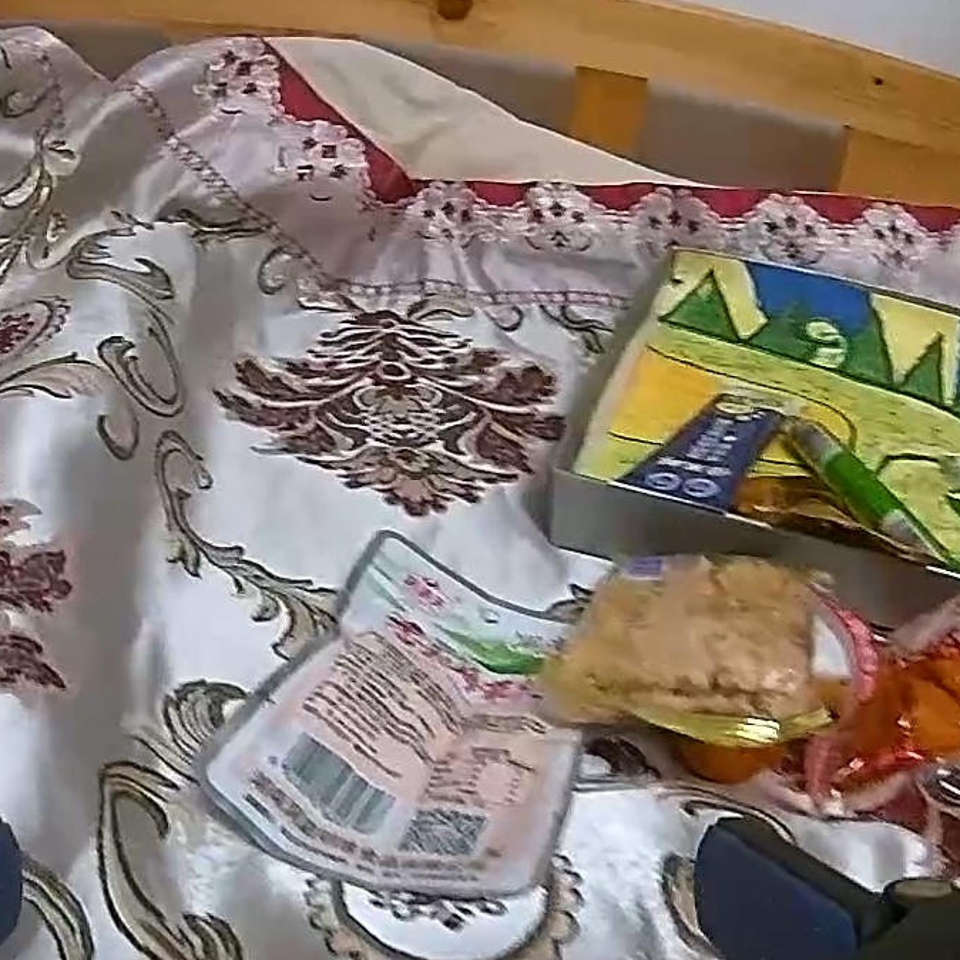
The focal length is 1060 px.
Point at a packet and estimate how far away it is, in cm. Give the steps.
Position in the image: (402, 754)
Edges: (285, 668), (565, 816)
Apparent size = sqrt((565 - 285)^2 + (816 - 668)^2) = 317 px
Physical size ≈ 8.7 cm
Distance = focal length * physical size / apparent size = 1060 * 8.7 / 317 = 29.1 cm
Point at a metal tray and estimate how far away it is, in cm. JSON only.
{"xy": [591, 516], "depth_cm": 39.5}
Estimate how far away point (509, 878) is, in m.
0.245
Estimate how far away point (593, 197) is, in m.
0.562
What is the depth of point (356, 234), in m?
0.549
